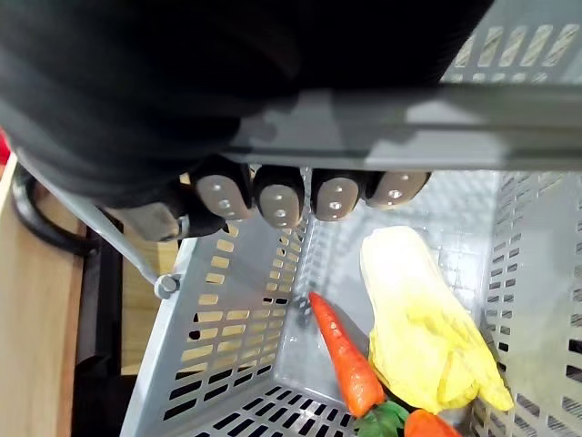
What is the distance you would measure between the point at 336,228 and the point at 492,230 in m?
0.158

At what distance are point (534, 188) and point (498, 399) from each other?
0.534 ft

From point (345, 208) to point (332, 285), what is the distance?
0.238 meters

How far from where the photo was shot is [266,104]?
62mm

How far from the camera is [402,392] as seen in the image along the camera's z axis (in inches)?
9.17

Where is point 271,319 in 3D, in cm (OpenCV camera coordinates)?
(-1.3, 9.5, 29.0)

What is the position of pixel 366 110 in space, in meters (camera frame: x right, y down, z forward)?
(0.018, -0.025, 0.058)

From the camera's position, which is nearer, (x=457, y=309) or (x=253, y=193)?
(x=253, y=193)

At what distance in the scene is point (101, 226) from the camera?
15.0cm

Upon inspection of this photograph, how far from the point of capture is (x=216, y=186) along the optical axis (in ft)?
0.264

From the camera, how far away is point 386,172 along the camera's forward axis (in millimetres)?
76

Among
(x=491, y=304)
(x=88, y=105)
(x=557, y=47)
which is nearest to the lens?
(x=88, y=105)

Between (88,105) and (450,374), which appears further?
(450,374)

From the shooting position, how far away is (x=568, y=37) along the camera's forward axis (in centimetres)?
17.4

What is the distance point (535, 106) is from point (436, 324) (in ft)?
0.754

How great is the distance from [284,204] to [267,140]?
27 mm

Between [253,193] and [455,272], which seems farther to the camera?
[455,272]

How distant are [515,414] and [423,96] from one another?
244 mm

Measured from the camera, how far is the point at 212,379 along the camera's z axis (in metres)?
0.227

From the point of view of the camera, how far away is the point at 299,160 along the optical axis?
0.068 metres

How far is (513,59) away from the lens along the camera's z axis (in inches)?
7.71

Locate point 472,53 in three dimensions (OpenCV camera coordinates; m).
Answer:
(0.138, -0.128, 0.199)

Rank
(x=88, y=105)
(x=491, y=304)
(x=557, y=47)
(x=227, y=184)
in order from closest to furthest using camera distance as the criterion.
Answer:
(x=88, y=105) < (x=227, y=184) < (x=557, y=47) < (x=491, y=304)
